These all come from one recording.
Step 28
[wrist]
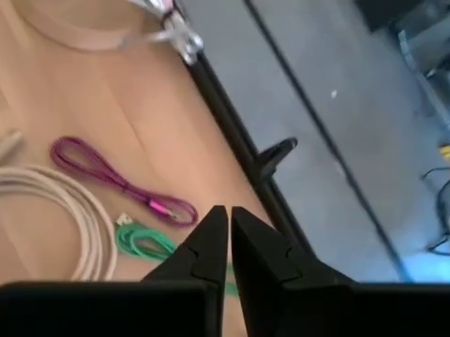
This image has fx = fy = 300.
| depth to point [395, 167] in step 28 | 210 centimetres |
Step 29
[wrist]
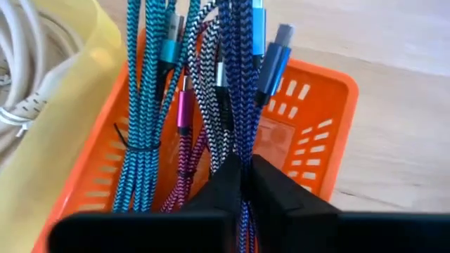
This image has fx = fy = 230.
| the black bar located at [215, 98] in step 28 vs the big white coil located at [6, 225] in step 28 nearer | the big white coil |
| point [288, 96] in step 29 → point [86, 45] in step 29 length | 11 centimetres |
